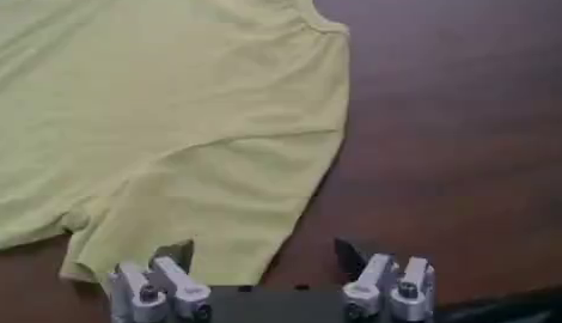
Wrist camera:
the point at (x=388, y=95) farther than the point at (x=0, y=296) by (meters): 0.098
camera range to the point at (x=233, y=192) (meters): 0.267
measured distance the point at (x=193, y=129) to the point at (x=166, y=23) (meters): 0.191
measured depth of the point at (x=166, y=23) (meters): 0.435
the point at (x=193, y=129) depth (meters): 0.312
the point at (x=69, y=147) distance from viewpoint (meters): 0.308
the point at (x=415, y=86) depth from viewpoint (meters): 0.325
